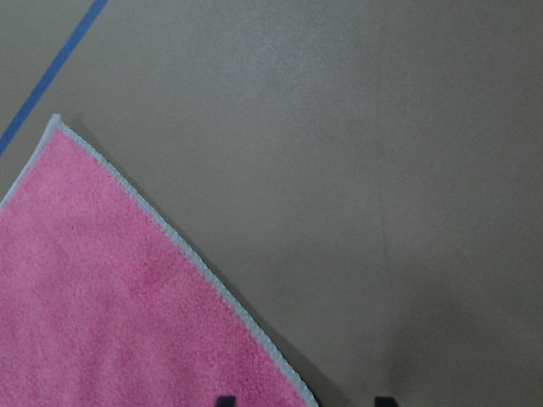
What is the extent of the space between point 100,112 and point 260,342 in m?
0.167

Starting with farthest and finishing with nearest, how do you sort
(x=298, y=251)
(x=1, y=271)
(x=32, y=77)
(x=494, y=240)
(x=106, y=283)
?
(x=32, y=77) > (x=1, y=271) > (x=106, y=283) > (x=298, y=251) > (x=494, y=240)

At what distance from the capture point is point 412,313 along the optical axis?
16.3 cm

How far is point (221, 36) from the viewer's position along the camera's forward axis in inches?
8.56

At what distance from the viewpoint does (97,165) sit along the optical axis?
0.753 feet

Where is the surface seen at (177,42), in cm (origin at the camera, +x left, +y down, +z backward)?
(5.4, -9.3, -22.7)

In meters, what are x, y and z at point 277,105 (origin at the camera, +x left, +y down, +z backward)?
(-0.003, -0.049, -0.199)

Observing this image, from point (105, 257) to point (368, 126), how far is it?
0.155m

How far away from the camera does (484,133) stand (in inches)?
6.43

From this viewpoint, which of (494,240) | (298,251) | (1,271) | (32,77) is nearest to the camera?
(494,240)

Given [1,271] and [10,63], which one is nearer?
[1,271]

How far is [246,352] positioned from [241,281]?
33 millimetres

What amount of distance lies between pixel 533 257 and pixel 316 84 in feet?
0.393

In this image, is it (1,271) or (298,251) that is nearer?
(298,251)

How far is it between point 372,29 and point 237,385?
180 mm

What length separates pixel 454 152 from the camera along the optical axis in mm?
166

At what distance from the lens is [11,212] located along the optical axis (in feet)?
0.818

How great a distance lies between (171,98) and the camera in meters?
0.222

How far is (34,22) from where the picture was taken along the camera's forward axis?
0.901ft

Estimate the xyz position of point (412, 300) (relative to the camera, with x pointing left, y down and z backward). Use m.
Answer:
(-0.059, 0.041, -0.163)

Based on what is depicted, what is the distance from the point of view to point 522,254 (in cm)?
15.2

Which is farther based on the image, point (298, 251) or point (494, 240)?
point (298, 251)

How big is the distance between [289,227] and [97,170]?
12.2cm
